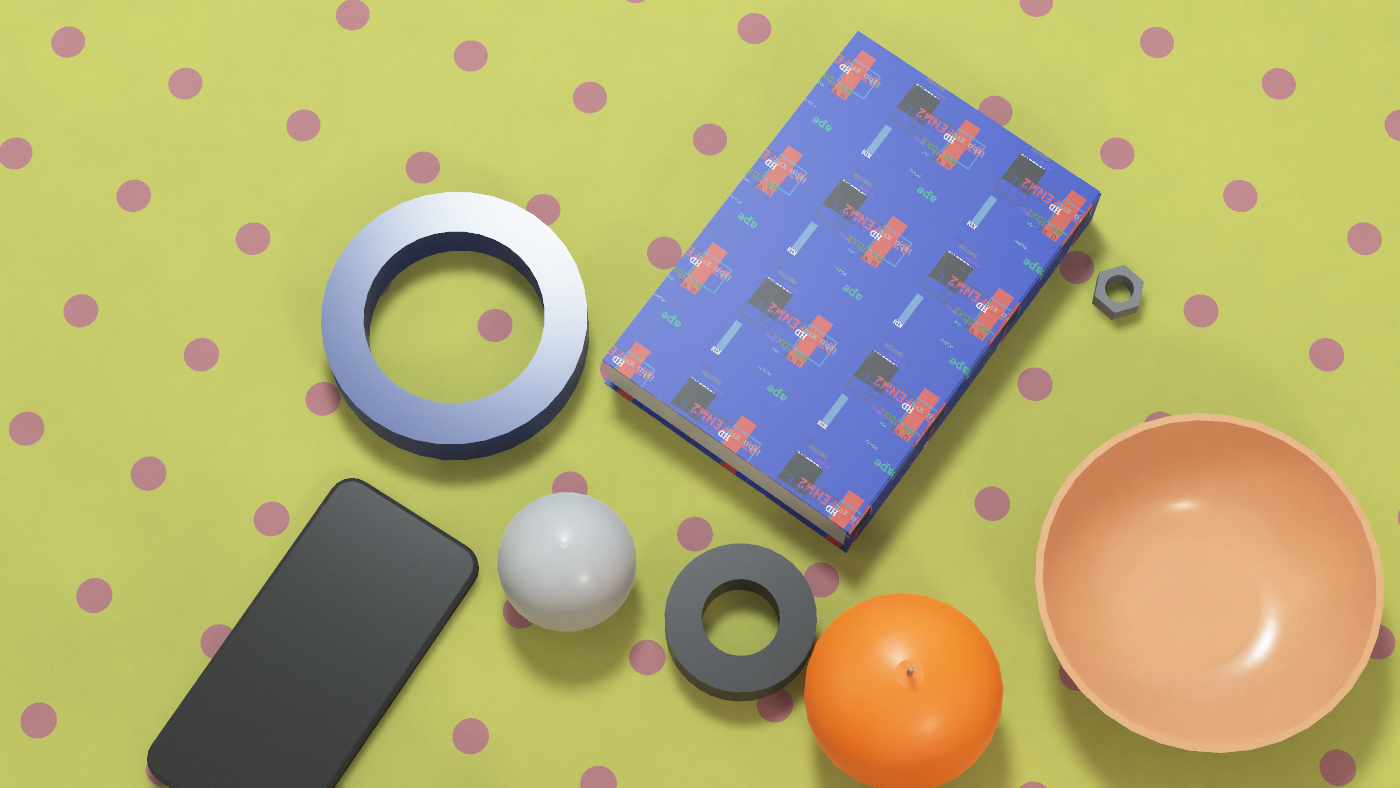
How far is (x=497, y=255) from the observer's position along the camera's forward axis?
1.271m

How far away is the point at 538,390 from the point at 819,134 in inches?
6.38

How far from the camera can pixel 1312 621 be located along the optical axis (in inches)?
47.82

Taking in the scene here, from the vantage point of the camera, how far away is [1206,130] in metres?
1.293

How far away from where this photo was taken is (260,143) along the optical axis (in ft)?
4.232

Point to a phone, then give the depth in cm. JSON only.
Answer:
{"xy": [318, 649], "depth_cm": 121.6}

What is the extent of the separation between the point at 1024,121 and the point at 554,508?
280mm

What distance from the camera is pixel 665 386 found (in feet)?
4.014

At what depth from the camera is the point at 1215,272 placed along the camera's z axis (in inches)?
50.14

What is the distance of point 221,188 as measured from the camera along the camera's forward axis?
1284mm

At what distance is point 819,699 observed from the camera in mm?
1163

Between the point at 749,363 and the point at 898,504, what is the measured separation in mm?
88

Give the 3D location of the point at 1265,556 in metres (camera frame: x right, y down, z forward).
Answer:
(0.235, 0.068, 1.232)

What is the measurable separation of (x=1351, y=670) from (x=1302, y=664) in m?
0.032

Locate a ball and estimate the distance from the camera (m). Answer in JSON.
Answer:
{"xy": [566, 562], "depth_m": 1.178}

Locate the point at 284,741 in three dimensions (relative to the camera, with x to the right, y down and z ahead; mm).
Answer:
(-169, 141, 1205)
